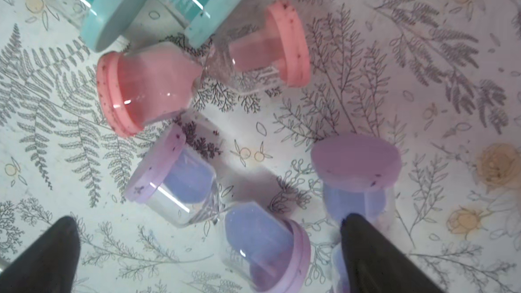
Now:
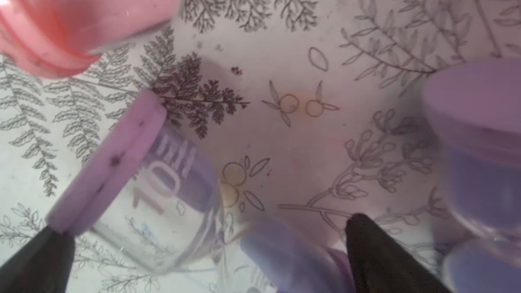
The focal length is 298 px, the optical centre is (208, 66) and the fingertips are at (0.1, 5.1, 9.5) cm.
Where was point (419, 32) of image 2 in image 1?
[313, 117]
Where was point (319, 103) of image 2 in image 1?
[262, 153]
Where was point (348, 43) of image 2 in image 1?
[277, 121]
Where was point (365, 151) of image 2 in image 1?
[288, 183]
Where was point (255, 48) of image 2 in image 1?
[227, 120]
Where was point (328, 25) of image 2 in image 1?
[266, 111]
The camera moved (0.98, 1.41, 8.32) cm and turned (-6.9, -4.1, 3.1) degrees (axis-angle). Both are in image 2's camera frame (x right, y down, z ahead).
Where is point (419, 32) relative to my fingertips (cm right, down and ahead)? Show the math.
In image 1: (313, 117)
Lens distortion: small
With the camera's turn undone = (313, 117) rotated by (6.9, 4.1, -3.1) degrees = (338, 75)
Parallax in x = 338 - 419 = -81 px
Pixels from centre = 338 - 208 = 130 px
Depth = (focal length · move right - pixels from centre · move ahead) / parallax = (298 · 0.98 - 130 · 8.32) / (-81) = (292.04 - 1081.6) / (-81) = -789.56 / (-81) = 9.7 cm
Right of the camera = (x - centre x) · depth / focal length = (419 - 208) · 9.7 / 298 = 6.9 cm
Down from the camera = (y - centre y) · depth / focal length = (32 - 66) · 9.7 / 298 = -1.1 cm
Offset = (right, down, depth) - fingertips = (6.9, -1.1, 9.7) - (0.1, 5.1, 9.5) = (6.8, -6.2, 0.2) cm
Between the fingers? no
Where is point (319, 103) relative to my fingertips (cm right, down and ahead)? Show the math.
In image 1: (262, 153)
Lens distortion: small
With the camera's turn undone = (262, 153) rotated by (6.9, 4.1, -3.1) degrees = (286, 113)
Parallax in x = 286 - 319 = -33 px
Pixels from centre = 286 - 208 = 78 px
Depth = (focal length · move right - pixels from centre · move ahead) / parallax = (298 · 0.98 - 78 · 8.32) / (-33) = (292.04 - 648.96) / (-33) = -356.92 / (-33) = 10.8 cm
Right of the camera ≈ 4.1 cm
Down from the camera ≈ 1.2 cm
Offset = (right, down, depth) - fingertips = (4.1, 1.2, 10.8) - (0.1, 5.1, 9.5) = (4.0, -3.9, 1.3) cm
Between the fingers? no
